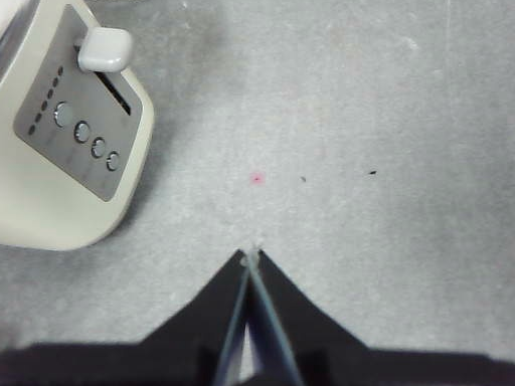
Q1. If you had to point to where the button at [62, 114] isn't, would you point left or right of centre?
A1. right

Q2. Suppose two grippers wait at opposite side edges of the image. Which one, left or right, has the shorter reach to the toaster at [40, 126]?
A2. left

Q3. If this image were rotated 180 degrees, which side of the gripper would the toaster at [40, 126] be on, right or left?
A3. right

